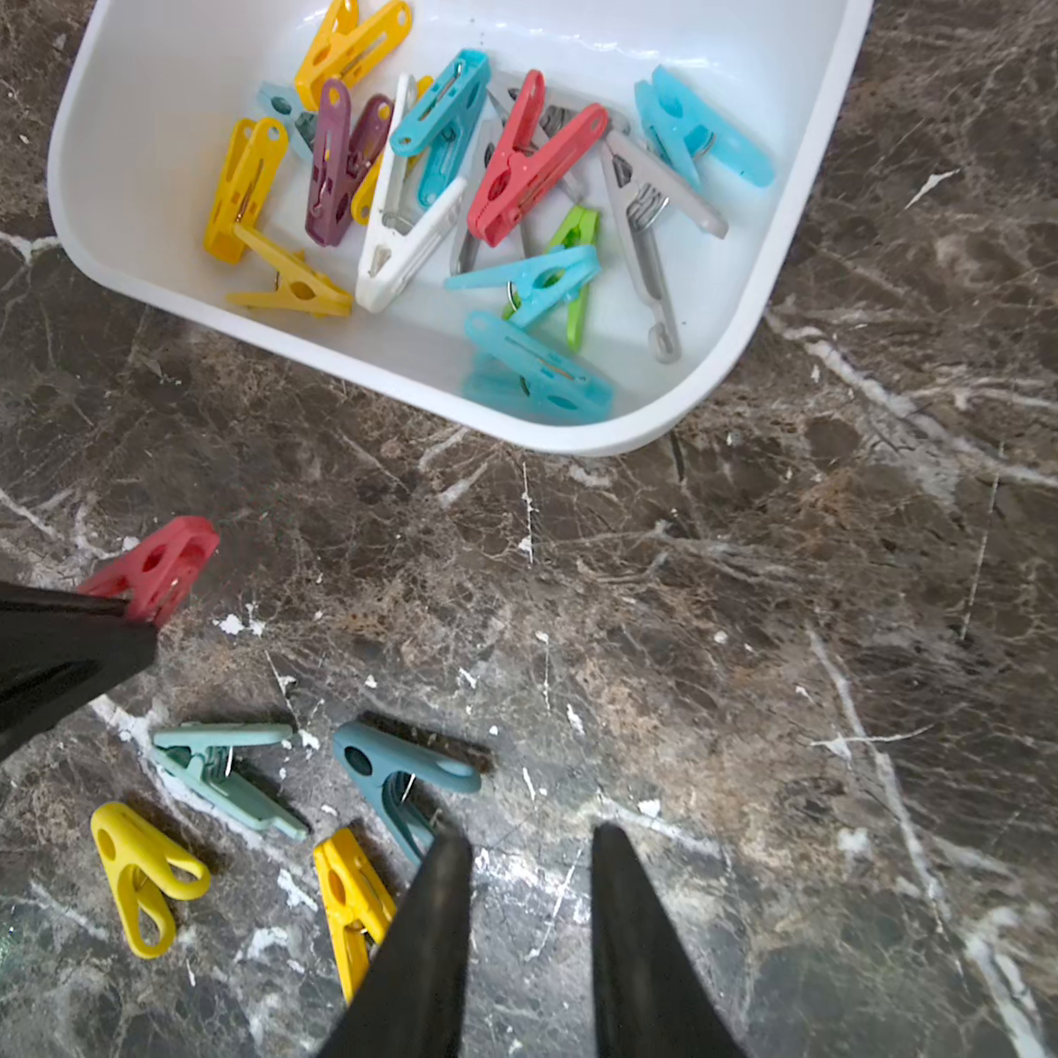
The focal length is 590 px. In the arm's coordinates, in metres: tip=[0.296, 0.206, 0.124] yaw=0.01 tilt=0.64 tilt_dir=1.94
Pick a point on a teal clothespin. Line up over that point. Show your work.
Teal clothespin: pixel (399, 769)
Where the gripper would land: (614, 728)
Offset right in the picture ≈ -0.072 m
Offset up in the picture ≈ -0.013 m
Picture right, in the arm's axes = (cos(yaw), sin(yaw)) = (cos(0.01), sin(0.01)) = (1.000, 0.010)
Picture up, in the arm's axes = (-sin(yaw), cos(yaw)) = (-0.010, 1.000)
Move = offset right × picture right + offset up × picture up = -0.072 × (1.000, 0.010) + (-0.013) × (-0.010, 1.000) = (-0.072, -0.014) m
Target = tip + move = (0.296, 0.206) + (-0.072, -0.014) = (0.224, 0.192) m
Length of the move = √((-0.072)² + (-0.014)²) = 0.073 m
Lined up before moving (within 0.02 m)? 0.073 ≥ 0.02, so no
